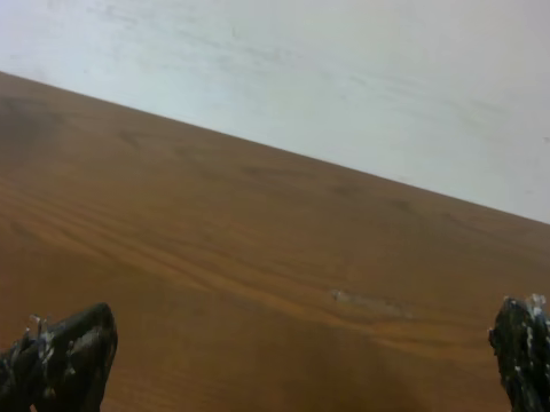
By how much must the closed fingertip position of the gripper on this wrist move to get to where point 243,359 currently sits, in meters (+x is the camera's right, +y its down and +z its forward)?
(-0.030, 0.082, 0.187)

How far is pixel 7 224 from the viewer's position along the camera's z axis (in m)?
0.363

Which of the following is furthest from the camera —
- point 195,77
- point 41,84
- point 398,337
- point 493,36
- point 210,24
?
point 41,84

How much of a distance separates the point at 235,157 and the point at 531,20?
0.445 metres

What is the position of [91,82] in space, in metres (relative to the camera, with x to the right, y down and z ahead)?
(-0.318, -0.214, 0.664)

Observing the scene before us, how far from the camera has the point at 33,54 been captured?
666 millimetres

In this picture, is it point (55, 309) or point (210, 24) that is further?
point (210, 24)

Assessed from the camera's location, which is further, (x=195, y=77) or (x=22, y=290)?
(x=195, y=77)

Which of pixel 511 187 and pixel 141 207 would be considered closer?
pixel 141 207

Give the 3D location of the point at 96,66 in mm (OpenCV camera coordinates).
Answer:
(-301, -236, 647)

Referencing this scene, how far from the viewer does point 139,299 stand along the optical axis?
315 mm

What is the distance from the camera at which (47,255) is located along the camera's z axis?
0.338m

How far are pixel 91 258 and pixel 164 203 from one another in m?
0.111

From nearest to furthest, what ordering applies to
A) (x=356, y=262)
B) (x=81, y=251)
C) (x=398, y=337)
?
(x=398, y=337), (x=81, y=251), (x=356, y=262)

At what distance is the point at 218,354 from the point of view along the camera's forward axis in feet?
0.927

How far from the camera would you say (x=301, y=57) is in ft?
1.823

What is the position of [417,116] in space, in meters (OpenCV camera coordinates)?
(0.218, -0.138, 0.553)

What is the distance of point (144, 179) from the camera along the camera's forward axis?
474 mm

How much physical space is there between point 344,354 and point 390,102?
1.300 ft

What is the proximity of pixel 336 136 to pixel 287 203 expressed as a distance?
0.592ft

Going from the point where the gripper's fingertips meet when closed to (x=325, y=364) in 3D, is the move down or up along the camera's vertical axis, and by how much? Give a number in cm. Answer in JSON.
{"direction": "down", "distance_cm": 9.0}

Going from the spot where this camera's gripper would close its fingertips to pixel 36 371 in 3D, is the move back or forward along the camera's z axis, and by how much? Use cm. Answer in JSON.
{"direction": "back", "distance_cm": 2.5}

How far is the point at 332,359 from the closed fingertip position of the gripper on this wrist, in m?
0.221

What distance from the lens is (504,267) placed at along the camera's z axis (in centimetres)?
44.6

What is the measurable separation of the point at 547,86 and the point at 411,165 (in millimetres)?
213

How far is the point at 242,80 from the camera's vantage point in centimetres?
59.5

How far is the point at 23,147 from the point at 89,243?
0.220 meters
